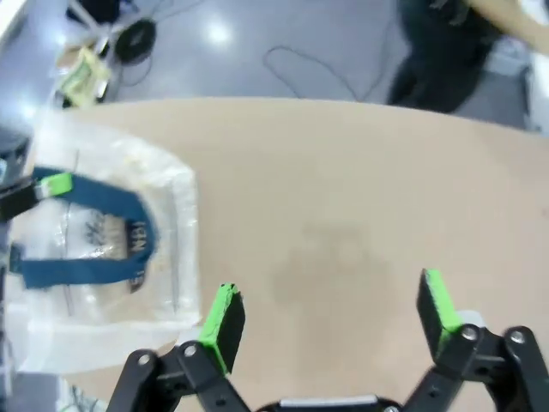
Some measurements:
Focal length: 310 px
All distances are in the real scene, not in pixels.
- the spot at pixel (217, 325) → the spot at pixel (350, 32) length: 77.5 inches.
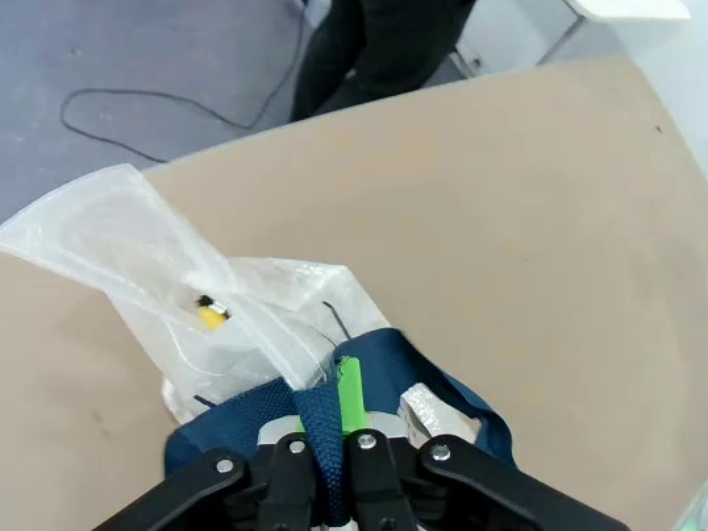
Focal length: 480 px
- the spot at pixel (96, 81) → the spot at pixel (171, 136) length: 14.4 inches.
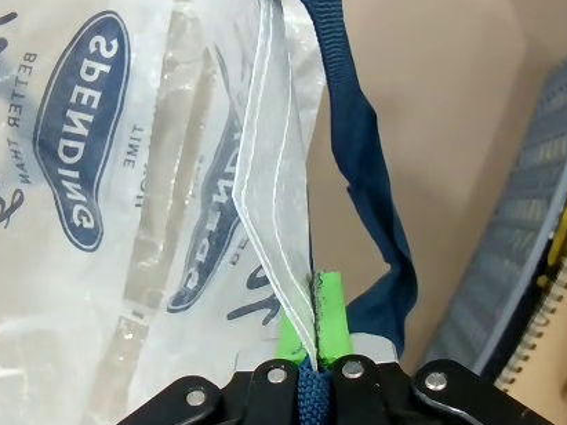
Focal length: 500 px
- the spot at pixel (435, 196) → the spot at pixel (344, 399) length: 11.2 inches.
